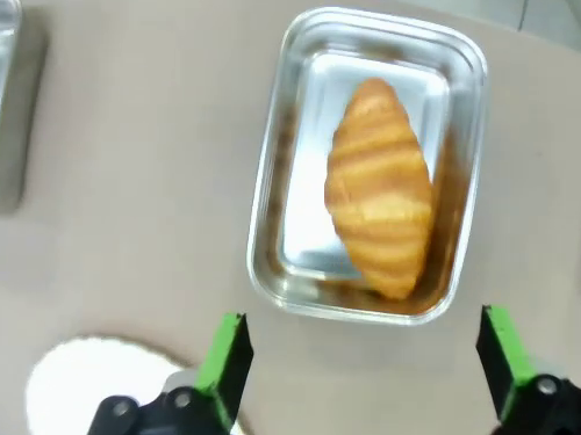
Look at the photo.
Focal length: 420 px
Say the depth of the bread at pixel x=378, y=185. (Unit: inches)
Roughly 9.7 in.
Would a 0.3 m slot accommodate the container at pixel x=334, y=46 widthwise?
yes
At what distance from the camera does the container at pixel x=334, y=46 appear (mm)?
About 278 mm.
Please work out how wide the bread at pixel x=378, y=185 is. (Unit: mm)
It measures about 66 mm.
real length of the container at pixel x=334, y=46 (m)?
Estimated 0.185 m.
